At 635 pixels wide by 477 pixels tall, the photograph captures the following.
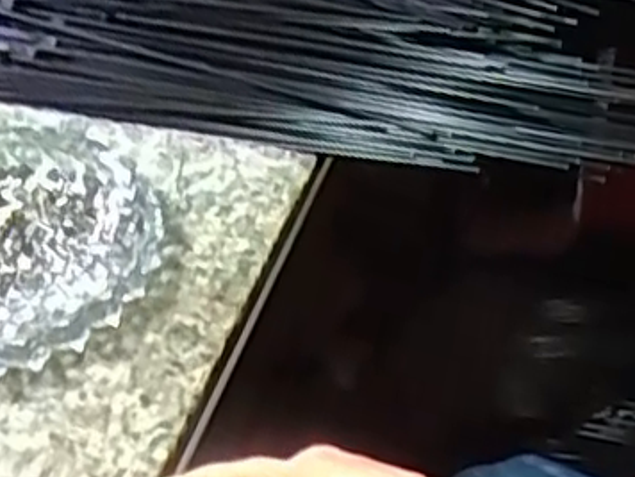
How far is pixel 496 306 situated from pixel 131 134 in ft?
2.440

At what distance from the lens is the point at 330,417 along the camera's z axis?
1.175 metres

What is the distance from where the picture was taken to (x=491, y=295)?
1.200 metres

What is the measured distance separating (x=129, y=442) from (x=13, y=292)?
0.271 feet

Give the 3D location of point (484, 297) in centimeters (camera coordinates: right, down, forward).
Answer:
(19.8, 7.0, 119.6)

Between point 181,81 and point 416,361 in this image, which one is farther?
point 416,361

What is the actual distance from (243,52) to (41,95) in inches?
4.07

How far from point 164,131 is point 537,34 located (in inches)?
7.82

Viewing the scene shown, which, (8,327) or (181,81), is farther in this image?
(181,81)

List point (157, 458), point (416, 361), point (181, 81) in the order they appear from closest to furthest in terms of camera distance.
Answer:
1. point (157, 458)
2. point (181, 81)
3. point (416, 361)

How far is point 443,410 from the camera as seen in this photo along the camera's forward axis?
120.5 cm

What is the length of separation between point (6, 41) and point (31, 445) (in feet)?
0.875

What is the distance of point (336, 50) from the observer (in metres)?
0.544

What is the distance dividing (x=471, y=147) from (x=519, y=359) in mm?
775

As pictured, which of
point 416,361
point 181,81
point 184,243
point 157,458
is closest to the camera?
point 157,458

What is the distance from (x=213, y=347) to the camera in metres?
0.423

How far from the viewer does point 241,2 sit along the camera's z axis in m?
0.577

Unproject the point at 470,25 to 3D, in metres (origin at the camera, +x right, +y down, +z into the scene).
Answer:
(0.080, -0.112, 0.527)

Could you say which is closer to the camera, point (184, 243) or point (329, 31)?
point (184, 243)

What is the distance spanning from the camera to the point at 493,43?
0.521 metres

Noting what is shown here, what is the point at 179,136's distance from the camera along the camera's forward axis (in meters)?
0.516

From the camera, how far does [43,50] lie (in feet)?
1.886

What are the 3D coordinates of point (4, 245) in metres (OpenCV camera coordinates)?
(-0.127, 0.002, 0.455)
